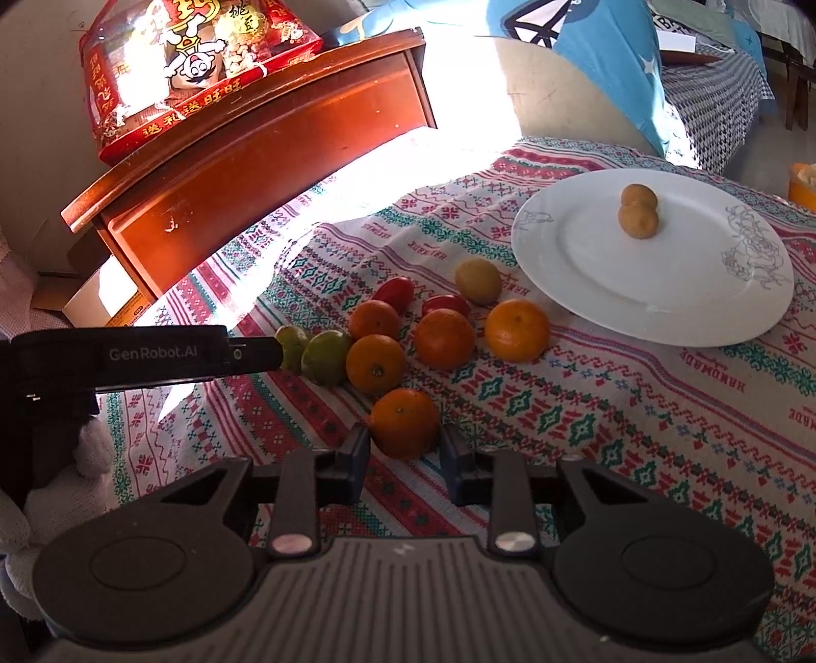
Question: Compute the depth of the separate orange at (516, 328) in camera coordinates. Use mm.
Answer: Its depth is about 177mm.

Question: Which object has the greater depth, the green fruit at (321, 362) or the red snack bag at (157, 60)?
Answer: That would be the red snack bag.

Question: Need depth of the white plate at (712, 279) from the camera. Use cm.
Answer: 17.2cm, roughly.

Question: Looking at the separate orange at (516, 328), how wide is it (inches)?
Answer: Probably around 1.3in.

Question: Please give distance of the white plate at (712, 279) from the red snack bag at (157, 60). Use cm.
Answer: Close to 69.8cm.

